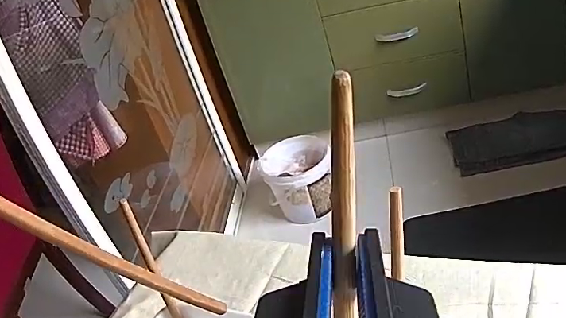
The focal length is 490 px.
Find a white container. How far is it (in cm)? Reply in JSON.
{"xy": [311, 186], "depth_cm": 152.7}
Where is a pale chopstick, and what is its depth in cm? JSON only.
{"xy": [342, 150], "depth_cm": 14.3}
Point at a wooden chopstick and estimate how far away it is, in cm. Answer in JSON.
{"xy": [179, 316], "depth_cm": 25.0}
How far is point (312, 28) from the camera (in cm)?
165.5
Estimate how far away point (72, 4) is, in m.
0.934
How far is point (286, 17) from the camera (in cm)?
163.1
